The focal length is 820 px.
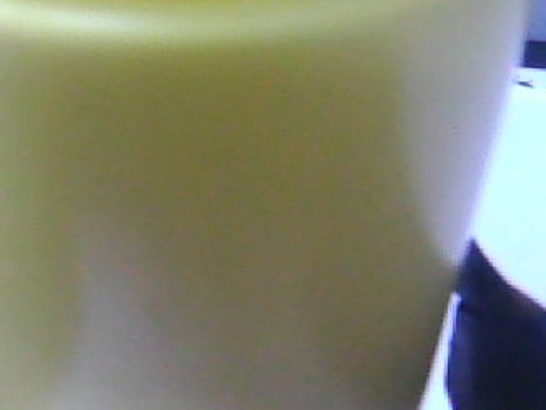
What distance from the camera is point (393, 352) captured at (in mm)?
105

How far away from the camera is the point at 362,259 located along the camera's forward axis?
8.7 cm

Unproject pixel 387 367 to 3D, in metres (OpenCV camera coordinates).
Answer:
(0.013, 0.019, 0.105)

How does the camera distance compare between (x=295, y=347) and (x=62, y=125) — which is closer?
(x=62, y=125)

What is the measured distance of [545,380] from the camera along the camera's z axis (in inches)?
3.73

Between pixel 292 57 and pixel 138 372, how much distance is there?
38mm

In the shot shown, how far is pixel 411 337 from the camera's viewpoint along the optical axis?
0.349 feet

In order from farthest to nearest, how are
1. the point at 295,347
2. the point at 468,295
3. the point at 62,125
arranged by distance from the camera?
the point at 468,295 > the point at 295,347 > the point at 62,125

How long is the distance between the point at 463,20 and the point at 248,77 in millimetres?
26

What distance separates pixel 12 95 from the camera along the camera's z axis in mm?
66

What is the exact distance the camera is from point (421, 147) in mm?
85

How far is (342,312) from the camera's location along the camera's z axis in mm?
91

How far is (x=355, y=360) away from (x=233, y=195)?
0.112ft

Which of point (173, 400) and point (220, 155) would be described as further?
point (173, 400)

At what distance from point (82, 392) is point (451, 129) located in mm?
48

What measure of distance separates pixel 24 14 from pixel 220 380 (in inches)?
1.77

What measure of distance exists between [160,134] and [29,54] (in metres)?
0.013

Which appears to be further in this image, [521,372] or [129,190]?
[521,372]

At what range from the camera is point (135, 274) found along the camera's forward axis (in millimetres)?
77

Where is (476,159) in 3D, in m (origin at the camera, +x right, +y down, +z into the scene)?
(0.023, -0.005, 0.098)

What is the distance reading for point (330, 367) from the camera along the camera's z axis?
0.316 feet

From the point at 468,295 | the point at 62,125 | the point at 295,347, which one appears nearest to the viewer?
the point at 62,125

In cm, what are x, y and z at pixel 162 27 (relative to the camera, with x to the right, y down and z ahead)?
(-0.9, -1.4, 6.4)
